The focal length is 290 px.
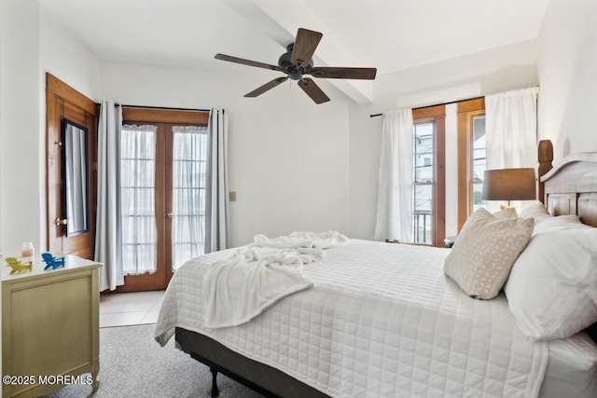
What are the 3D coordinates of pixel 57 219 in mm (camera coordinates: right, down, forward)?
(-2239, 191, 2736)

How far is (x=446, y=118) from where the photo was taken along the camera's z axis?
3.35 meters

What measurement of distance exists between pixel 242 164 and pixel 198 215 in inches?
34.1

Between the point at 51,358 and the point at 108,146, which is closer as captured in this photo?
the point at 51,358

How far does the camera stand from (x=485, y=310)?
105 cm

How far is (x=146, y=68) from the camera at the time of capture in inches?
141

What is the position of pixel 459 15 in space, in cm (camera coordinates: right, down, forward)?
(141, -161, 258)

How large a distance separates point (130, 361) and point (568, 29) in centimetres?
363

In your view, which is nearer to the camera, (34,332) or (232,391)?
(34,332)

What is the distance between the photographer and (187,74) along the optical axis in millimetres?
3688

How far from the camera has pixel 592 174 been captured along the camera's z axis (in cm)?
128

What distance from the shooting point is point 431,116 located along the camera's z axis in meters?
3.43

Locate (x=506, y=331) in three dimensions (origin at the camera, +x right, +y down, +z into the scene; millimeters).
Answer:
(665, 422, 939)

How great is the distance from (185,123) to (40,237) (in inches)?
75.1

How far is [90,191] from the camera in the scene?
3.33 m

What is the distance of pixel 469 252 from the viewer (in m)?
1.30

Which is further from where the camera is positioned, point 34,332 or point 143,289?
point 143,289

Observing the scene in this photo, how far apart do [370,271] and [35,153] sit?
110 inches

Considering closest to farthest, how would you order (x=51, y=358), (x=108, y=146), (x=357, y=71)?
(x=51, y=358)
(x=357, y=71)
(x=108, y=146)

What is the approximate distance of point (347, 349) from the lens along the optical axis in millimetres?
1169

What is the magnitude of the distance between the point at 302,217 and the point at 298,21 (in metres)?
2.29

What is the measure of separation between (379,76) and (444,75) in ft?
2.49

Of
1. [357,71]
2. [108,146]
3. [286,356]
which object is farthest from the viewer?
[108,146]
